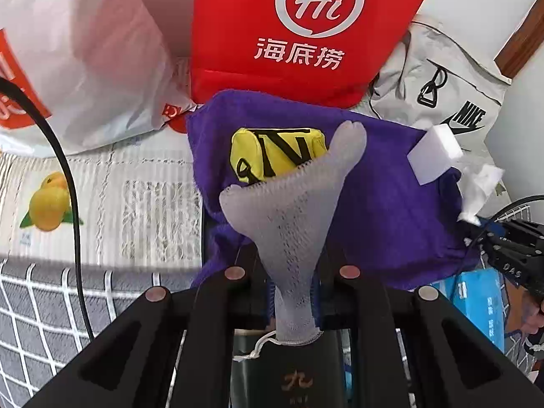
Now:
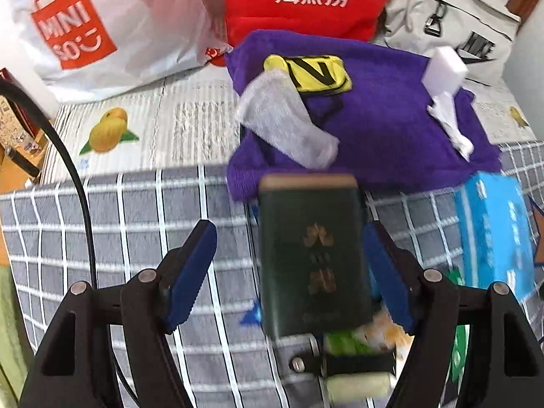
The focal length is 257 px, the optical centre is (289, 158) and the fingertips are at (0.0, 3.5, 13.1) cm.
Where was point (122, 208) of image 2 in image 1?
[72, 312]
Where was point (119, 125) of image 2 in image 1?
[61, 199]
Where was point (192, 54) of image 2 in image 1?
[146, 116]
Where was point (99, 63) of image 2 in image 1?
[32, 128]
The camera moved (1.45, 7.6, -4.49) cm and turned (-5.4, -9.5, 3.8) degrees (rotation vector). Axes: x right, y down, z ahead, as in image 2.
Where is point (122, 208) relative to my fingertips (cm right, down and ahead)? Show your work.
Match in image 1: (72, 312)
Lens distortion: too large to triangulate
Depth ≈ 20.7 cm
Right of the camera ≈ -16.2 cm
Down from the camera ≈ 4.8 cm
From the fingertips = (right, down, depth) - fingertips = (-16.2, 4.8, 20.7) - (0.0, 3.5, 13.1) = (-16.2, 1.3, 7.6) cm
Would the fingertips close on that exact spot? no
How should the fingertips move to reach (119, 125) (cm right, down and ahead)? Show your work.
Match in image 1: (61, 199)
Lens distortion: too large to triangulate
Depth ≈ 26.2 cm
Right of the camera ≈ -20.7 cm
Down from the camera ≈ -4.0 cm
From the fingertips = (right, down, depth) - fingertips = (-20.7, -4.0, 26.2) - (0.0, 3.5, 13.1) = (-20.7, -7.5, 13.1) cm
Would the fingertips close on that exact spot? no
